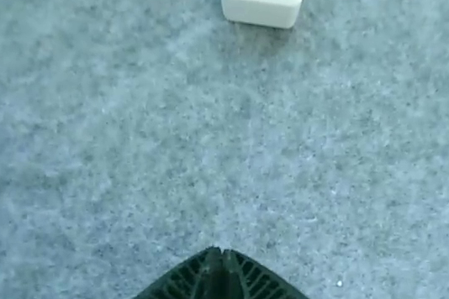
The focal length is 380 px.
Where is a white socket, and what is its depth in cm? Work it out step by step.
Location: (261, 3)
Opposite edges: (222, 7), (299, 7)
Span in the image = 299 - 222 = 77 px
Actual span ≈ 3.9 cm
Distance = focal length * actual span / span in the image = 380 * 3.9 / 77 = 19.2 cm
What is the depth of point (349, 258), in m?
0.190
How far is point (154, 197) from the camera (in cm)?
19.4
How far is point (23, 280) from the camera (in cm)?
18.8
